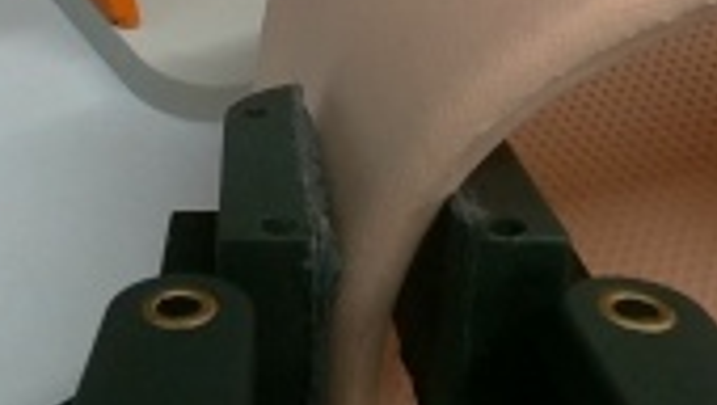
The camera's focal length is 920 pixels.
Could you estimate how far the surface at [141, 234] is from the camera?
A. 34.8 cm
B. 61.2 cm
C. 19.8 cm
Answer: C
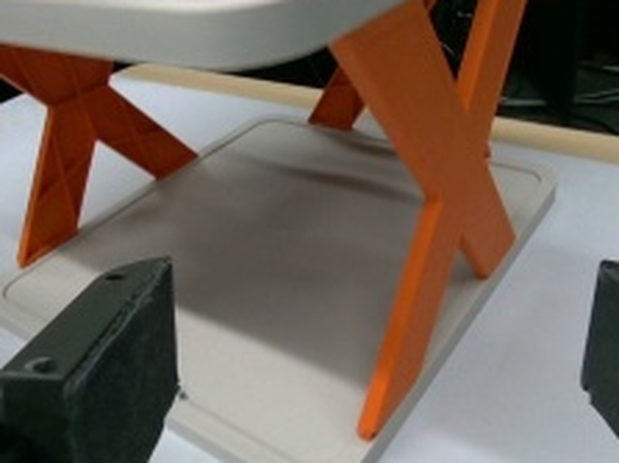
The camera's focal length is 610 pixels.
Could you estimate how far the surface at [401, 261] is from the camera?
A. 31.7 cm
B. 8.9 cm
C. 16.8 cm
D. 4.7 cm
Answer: A
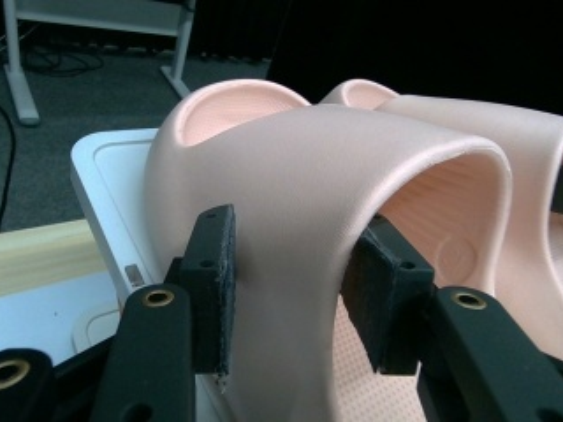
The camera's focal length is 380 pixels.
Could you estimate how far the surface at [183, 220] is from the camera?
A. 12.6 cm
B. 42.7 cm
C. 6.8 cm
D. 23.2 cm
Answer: A
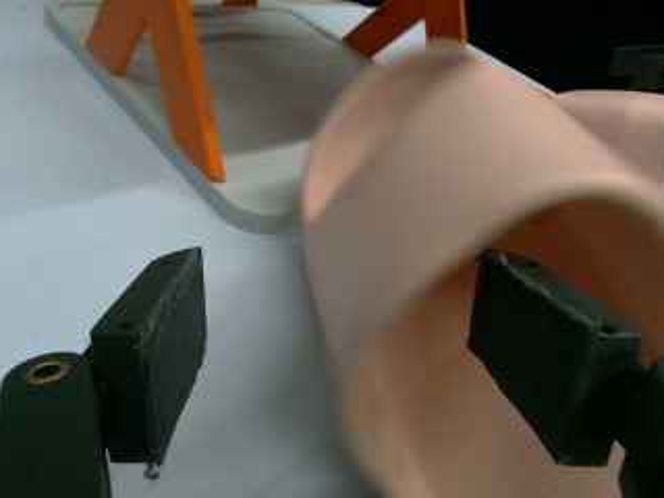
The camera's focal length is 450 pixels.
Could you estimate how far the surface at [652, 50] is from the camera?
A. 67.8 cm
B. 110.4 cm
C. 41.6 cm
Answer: C
